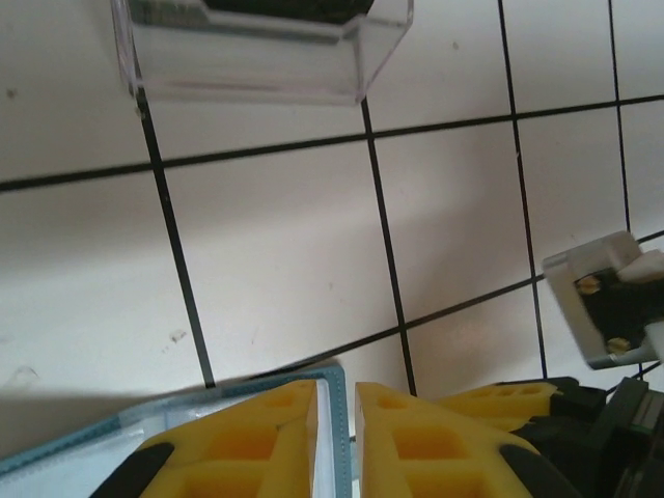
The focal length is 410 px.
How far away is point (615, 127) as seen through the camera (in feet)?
0.918

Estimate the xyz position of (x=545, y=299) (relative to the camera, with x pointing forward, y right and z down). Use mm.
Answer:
(260, 137, 31)

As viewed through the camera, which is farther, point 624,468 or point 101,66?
point 101,66

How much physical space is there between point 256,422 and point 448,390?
0.187m

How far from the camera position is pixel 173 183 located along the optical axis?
0.167 m

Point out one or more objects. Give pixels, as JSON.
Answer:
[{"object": "clear box", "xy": [259, 53]}]

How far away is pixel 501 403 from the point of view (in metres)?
0.182

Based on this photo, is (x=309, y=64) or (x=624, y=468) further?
(x=309, y=64)

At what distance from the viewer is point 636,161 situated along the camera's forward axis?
0.292 meters

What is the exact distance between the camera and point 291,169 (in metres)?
0.187

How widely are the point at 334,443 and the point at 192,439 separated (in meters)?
0.147

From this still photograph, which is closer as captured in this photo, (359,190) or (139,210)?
(139,210)

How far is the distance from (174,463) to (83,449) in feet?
0.426

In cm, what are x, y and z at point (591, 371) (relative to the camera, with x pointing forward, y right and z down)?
(28.3, 18.3, 8.4)

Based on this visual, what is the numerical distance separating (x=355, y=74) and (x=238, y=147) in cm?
6.8

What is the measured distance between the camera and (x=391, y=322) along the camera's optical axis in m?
0.214

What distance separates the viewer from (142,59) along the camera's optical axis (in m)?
0.159

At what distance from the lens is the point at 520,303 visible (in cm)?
25.2
